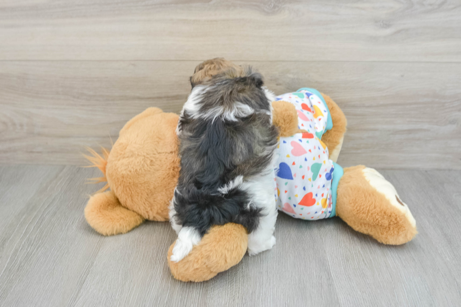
Can you tell how far the stuffed animal at <294, 182> is from the camera? roughly 0.53 m
Can the hand, opened 0.21 m, get around the puppy at <225, 159>? (Y/N) Y
Tell me the distance from the camera to the puppy at <225, 159>. roughly 0.48 m
What distance is there between the stuffed animal at <294, 182> and the puppy at <225, 159>? roughly 0.10 m
